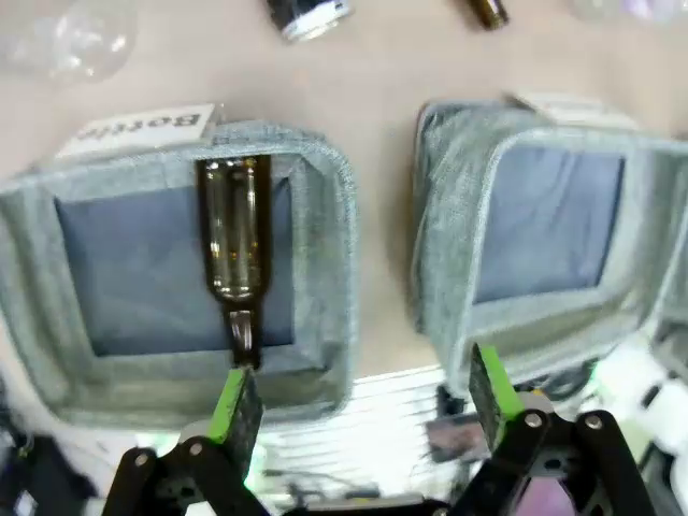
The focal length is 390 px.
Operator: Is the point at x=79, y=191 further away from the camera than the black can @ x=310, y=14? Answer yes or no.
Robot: yes
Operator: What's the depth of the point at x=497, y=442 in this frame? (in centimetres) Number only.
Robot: 10.0
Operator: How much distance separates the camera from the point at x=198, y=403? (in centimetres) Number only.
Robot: 31.3
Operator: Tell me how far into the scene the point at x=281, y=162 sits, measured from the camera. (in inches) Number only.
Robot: 11.5
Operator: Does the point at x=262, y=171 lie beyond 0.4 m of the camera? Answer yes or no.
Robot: no
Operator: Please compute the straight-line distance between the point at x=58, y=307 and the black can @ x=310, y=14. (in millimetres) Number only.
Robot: 330
